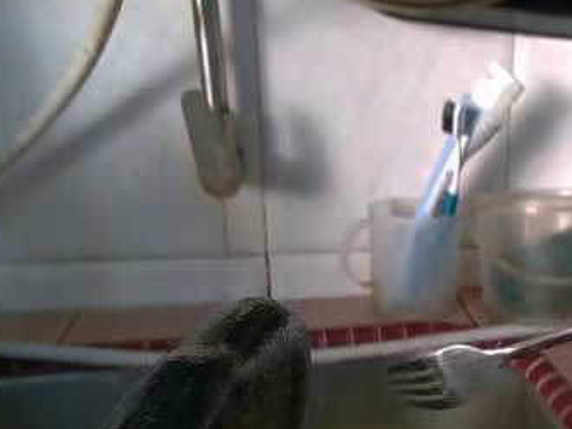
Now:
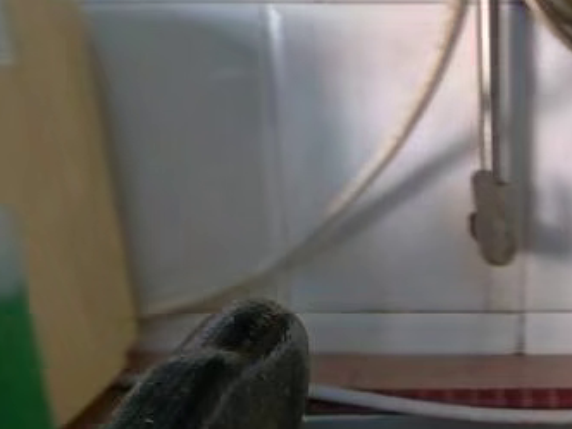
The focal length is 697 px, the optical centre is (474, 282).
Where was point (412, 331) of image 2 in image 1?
[140, 281]
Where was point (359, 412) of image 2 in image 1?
[66, 369]
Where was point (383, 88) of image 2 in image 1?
out of view
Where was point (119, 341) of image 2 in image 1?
out of view
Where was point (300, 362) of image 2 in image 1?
on the gripper
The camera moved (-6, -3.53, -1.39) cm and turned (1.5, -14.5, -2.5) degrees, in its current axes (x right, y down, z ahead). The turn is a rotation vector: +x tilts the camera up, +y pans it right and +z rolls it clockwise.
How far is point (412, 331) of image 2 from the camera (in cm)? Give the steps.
In image 1: (140, 281)
Lens distortion: small
With the camera's turn undone = (140, 281) rotated by (-1.5, 14.5, 2.5) degrees = (337, 289)
Disparity in x = 337 - 412 = -75 px
Pixels from centre = 337 - 474 = -137 px
Depth = (focal length * move right - pixels from centre * move ahead) / disparity = (697 * (-6) - (-137) * (-1.39)) / (-75) = (-4182 - 190.43) / (-75) = -4372.43 / (-75) = 58.3 cm
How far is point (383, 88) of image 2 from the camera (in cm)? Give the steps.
In image 1: out of view, so can't triangulate
Depth ≈ 51.4 cm
